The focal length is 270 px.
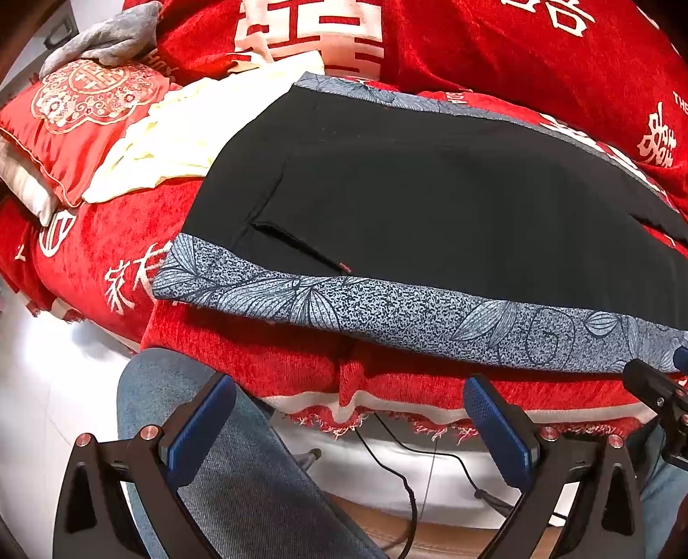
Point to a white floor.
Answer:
(49, 391)

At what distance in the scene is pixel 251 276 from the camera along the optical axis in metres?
0.175

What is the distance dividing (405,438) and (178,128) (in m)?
0.676

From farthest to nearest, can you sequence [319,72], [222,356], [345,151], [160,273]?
[319,72]
[345,151]
[222,356]
[160,273]

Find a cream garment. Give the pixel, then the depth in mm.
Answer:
(177, 135), 278 mm

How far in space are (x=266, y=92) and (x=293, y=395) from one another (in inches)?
14.17

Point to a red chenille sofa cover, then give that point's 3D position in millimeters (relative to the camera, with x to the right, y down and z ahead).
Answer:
(266,360), at (-56, 58, 184)

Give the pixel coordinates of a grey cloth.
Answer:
(106, 36)

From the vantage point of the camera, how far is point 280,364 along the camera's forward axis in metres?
0.182

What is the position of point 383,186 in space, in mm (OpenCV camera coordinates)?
(31, -73, 204)

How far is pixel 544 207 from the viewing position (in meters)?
0.182

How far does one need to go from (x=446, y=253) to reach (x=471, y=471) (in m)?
0.518

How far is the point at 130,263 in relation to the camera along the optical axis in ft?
0.701

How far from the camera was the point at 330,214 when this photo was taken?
19.7 centimetres

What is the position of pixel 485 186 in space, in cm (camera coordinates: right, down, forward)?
(11.6, -7.8, 19.5)

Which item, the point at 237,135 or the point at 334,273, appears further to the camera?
the point at 237,135

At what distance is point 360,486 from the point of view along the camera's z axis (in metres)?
0.435

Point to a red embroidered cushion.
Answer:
(80, 122)

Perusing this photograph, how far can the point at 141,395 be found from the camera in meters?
0.138

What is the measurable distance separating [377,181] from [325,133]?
0.092m

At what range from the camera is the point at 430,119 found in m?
0.281

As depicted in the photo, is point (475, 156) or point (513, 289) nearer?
point (513, 289)
